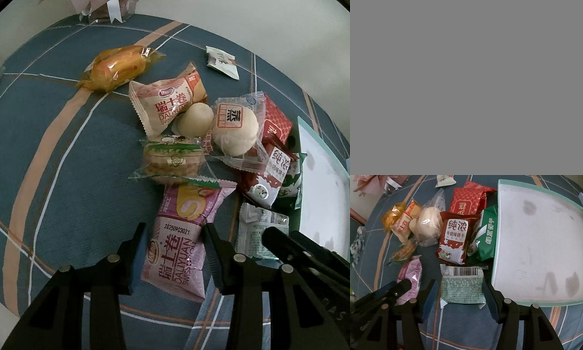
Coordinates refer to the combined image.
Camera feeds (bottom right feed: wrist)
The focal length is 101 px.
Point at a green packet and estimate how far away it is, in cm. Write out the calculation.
Pixel: (462, 283)
Edge pixels: (462, 303), (463, 266)
Size in the image = sqrt((463 - 462)^2 + (303 - 266)^2) = 37 px
Actual size ≈ 4.9 cm
Depth = focal length * actual size / size in the image = 101 * 4.9 / 37 = 13.4 cm
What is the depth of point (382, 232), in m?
0.274
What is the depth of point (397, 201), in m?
0.310
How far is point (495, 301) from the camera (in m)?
0.076
